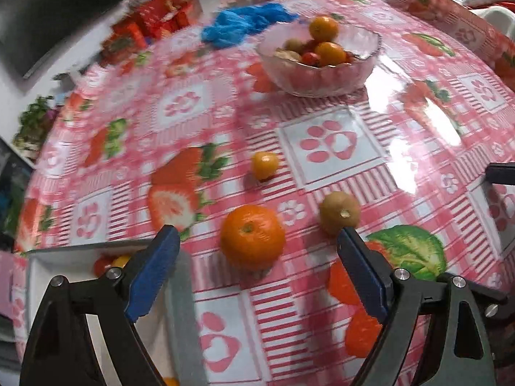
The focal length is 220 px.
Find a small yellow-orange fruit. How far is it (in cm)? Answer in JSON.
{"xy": [264, 165], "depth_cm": 16.0}
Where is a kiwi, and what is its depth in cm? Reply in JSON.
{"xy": [339, 212], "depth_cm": 11.9}
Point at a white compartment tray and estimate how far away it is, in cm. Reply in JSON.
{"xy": [75, 256], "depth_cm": 13.5}
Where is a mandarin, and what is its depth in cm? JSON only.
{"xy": [252, 238], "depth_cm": 11.4}
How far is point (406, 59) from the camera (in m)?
0.221
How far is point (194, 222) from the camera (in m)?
0.162
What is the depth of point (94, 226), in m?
0.181
